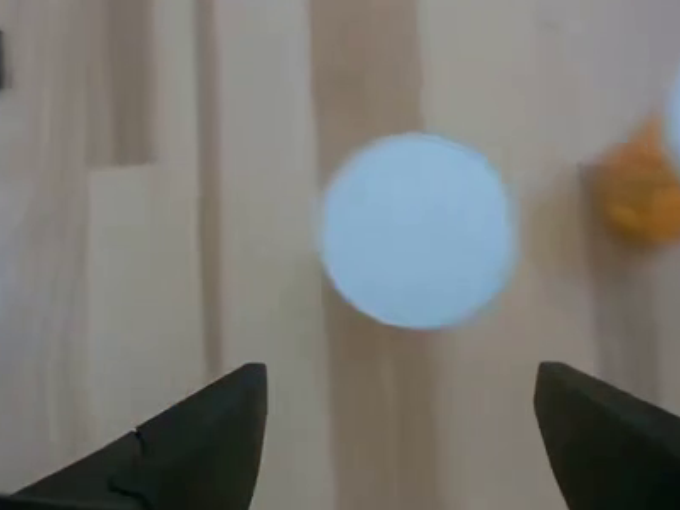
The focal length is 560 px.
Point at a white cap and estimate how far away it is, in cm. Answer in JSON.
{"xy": [419, 235], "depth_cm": 12.8}
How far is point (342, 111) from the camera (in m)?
0.197
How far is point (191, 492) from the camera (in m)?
0.071
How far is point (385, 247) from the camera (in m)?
0.128
